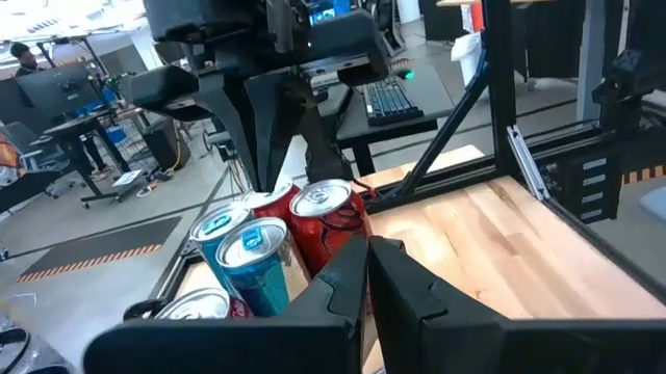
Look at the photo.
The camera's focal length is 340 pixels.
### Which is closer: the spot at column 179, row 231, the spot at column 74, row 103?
spot at column 179, row 231

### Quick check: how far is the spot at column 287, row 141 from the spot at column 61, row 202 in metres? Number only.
5.23

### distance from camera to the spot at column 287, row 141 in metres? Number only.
0.25

